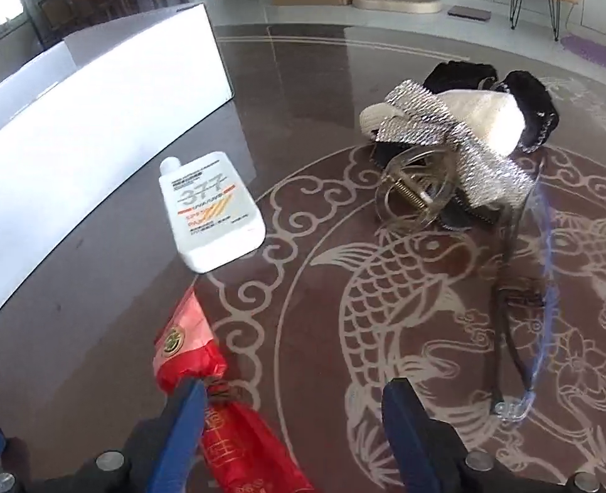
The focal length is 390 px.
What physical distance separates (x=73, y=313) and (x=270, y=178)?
0.150 meters

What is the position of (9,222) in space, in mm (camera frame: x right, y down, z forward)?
(-198, -22, 207)

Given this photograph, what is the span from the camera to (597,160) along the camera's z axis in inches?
8.55

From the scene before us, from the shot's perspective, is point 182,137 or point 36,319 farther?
point 182,137

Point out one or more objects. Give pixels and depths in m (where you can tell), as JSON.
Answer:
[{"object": "glittery bow", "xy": [448, 132], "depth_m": 0.169}, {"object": "red snack packet", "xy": [250, 458], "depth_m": 0.106}, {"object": "clear hair clip", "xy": [416, 195]}, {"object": "white sunscreen bottle", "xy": [209, 213], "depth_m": 0.210}]

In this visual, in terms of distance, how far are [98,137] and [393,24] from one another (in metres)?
2.144

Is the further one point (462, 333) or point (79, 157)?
point (79, 157)

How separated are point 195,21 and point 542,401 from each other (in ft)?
1.126

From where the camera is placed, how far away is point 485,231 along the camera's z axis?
19.0cm

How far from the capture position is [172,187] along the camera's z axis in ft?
0.763

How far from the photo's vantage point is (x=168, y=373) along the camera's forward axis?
0.141 m

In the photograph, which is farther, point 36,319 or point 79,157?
point 79,157

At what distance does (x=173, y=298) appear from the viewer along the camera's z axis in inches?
7.65

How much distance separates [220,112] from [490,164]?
0.244 meters

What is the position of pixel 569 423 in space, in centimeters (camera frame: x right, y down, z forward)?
(11.0, 6.8, 11.8)

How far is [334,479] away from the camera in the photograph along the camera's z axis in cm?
12.4

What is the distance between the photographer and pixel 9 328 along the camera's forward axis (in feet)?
0.665

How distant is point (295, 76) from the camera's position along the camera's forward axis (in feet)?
1.162
